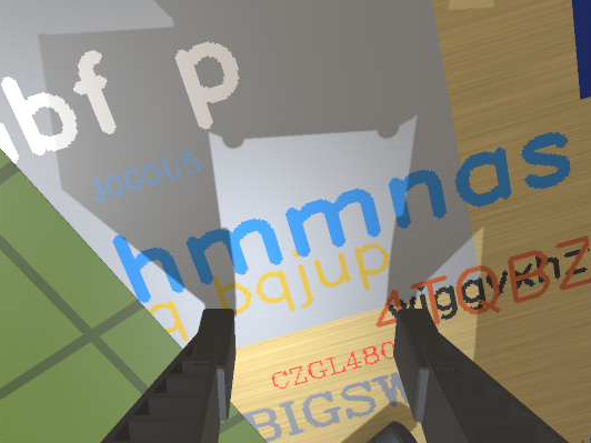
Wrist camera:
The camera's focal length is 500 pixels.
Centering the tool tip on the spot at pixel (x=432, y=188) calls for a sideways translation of 1.3 inches right.
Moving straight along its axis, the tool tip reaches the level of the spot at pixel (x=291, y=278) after 0.5 inches.
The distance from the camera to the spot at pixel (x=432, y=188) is 5.6 inches.
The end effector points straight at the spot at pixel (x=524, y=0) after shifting 2.0 inches right and 3.5 inches up.
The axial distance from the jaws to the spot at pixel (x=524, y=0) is 0.7 inches.
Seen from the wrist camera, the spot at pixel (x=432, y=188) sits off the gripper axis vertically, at 1.5 inches up.
